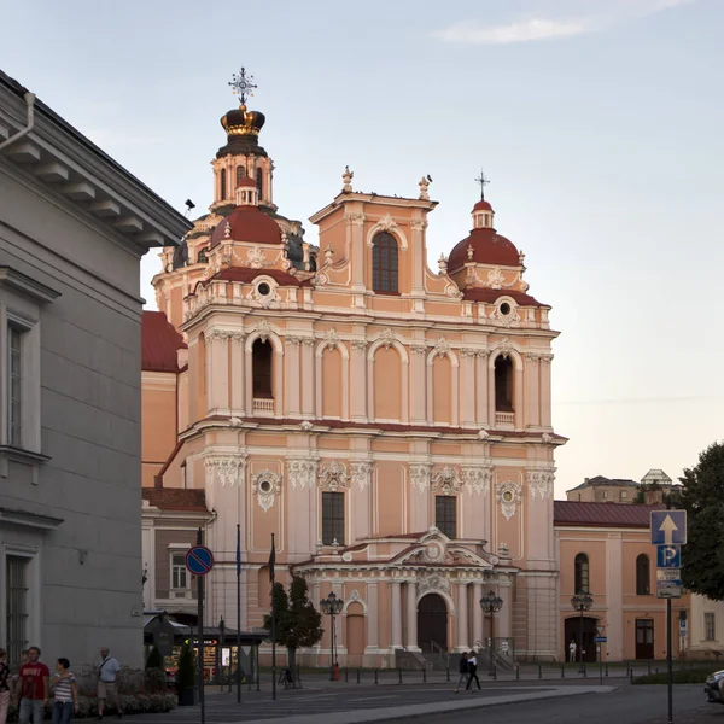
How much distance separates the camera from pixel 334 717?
37.0 metres

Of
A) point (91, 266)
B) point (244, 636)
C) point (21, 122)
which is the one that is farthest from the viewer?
point (244, 636)

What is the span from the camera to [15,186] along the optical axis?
27.6 metres

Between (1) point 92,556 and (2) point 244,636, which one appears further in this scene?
(2) point 244,636

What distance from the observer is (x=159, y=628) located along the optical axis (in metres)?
48.5

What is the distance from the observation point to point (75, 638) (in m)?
30.1

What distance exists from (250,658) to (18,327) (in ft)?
121

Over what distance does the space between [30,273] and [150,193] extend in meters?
4.31

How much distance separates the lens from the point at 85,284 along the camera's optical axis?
30.9 meters

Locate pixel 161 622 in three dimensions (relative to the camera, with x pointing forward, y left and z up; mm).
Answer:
(48906, 5602, -7251)

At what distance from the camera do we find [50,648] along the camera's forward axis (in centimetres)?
2888

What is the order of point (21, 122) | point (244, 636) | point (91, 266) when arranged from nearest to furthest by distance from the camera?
point (21, 122) → point (91, 266) → point (244, 636)

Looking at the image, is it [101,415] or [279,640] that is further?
[279,640]

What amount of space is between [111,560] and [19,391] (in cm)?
493

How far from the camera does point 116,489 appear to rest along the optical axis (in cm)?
3234

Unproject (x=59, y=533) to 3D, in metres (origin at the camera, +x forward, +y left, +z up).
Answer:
(29.19, 5.03, -2.86)

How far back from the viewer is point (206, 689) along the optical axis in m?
61.0

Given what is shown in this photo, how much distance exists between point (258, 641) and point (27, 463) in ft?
120

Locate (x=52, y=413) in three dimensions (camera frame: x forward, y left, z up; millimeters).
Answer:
(29125, 5139, -852)

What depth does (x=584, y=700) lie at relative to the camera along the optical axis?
46.5 meters

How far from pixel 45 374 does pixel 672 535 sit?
10.7 metres

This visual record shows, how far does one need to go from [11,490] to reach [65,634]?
3516 millimetres

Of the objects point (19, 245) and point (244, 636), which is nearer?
point (19, 245)
